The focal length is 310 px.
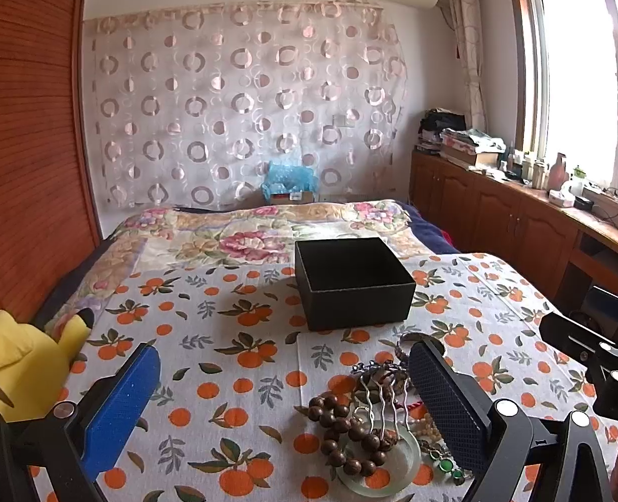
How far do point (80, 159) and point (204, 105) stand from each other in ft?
3.550

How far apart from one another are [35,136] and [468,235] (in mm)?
2195

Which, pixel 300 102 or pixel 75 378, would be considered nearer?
pixel 75 378

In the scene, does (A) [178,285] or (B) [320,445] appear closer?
(B) [320,445]

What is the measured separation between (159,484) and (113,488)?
1.64 inches

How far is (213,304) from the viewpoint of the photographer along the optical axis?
387 millimetres

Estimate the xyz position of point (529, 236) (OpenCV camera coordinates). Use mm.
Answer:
(1111, -78, 1254)

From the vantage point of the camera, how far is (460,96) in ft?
6.559

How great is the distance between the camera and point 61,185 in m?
0.844

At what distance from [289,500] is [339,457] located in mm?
51

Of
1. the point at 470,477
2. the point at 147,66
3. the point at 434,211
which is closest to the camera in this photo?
the point at 470,477

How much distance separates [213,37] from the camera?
163.3 centimetres

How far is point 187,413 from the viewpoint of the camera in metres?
0.236

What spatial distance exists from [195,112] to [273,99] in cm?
54.1

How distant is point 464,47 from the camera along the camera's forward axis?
1669mm

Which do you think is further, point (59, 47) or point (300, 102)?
point (300, 102)

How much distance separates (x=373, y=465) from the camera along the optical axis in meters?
0.190

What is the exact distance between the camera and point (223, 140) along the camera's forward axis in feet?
6.466

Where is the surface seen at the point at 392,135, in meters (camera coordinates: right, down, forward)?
(0.643, -0.869, 2.165)

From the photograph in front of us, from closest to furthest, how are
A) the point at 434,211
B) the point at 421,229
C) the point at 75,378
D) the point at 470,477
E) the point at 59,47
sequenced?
the point at 470,477
the point at 75,378
the point at 59,47
the point at 421,229
the point at 434,211

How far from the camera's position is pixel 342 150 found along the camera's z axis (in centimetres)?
216.0

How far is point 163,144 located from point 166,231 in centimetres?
98.2

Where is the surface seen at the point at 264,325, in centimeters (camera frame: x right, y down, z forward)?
(-5.2, 8.8, 35.7)
